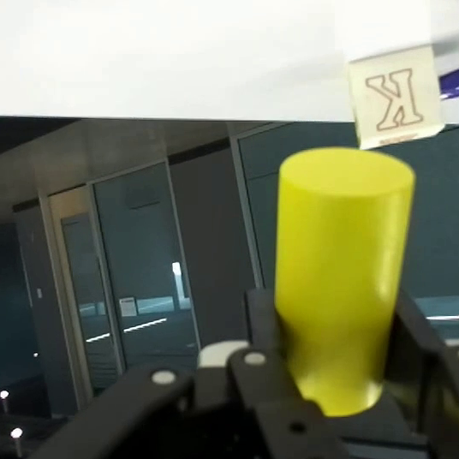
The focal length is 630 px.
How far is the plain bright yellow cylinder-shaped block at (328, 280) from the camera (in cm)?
14.5
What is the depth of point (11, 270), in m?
5.01
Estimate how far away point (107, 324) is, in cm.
485.7
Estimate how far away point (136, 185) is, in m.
4.44
